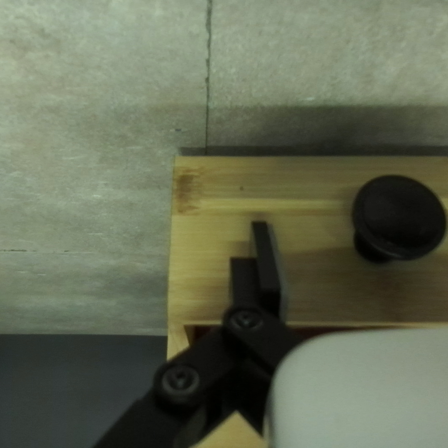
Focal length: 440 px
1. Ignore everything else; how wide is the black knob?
Best guess: 32mm.
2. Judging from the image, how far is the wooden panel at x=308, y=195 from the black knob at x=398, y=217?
roughly 34mm
